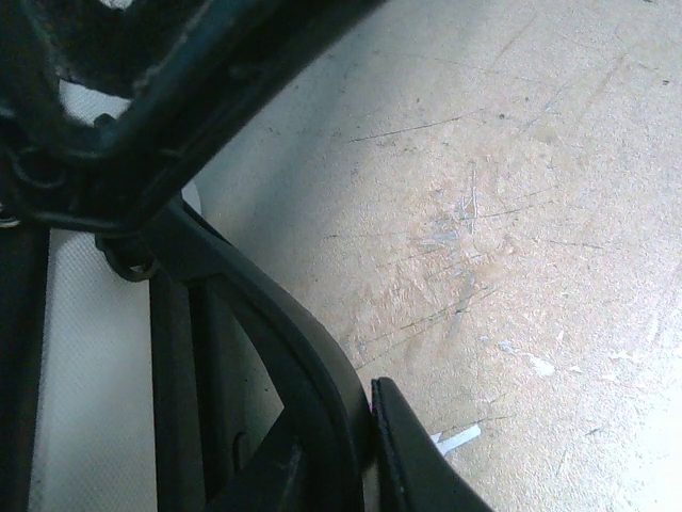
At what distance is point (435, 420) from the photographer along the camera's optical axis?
139 mm

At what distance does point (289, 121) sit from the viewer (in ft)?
0.671

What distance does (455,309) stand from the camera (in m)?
0.150

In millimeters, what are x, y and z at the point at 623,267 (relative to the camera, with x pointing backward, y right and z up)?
(-139, 95, -4)

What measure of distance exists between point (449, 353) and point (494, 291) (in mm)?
28

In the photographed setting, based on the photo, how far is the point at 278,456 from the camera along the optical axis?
61 mm

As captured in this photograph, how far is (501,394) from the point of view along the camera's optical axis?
0.448 feet

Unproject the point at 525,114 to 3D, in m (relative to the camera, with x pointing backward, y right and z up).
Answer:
(-0.170, 0.075, 0.058)

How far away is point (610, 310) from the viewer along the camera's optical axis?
0.136 m

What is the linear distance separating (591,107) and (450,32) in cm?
7.5

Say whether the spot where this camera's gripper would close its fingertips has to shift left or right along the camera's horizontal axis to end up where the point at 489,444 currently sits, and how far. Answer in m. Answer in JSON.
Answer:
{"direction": "right", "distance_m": 0.046}

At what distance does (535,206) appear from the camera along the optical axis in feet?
0.509

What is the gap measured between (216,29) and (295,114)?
173 millimetres

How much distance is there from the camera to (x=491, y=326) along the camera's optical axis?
145 millimetres

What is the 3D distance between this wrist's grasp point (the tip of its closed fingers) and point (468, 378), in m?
0.062

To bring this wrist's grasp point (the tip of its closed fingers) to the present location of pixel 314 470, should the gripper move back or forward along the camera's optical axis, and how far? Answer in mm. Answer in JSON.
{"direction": "back", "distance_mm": 27}

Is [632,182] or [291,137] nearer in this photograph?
[632,182]

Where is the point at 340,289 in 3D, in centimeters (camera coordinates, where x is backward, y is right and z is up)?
(-16.6, -0.1, -1.3)

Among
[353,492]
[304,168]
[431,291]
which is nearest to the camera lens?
[353,492]

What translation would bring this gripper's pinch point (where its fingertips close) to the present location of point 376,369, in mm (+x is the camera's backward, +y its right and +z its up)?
(-55, 11, -8)

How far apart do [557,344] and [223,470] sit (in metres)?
0.111

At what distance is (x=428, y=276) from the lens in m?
0.157

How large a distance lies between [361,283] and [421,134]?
0.070 m

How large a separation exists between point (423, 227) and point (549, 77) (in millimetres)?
84

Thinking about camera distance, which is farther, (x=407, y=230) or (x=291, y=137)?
(x=291, y=137)

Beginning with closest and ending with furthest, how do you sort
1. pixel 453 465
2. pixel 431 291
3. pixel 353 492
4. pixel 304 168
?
1. pixel 353 492
2. pixel 453 465
3. pixel 431 291
4. pixel 304 168

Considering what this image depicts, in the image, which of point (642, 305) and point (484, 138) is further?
point (484, 138)
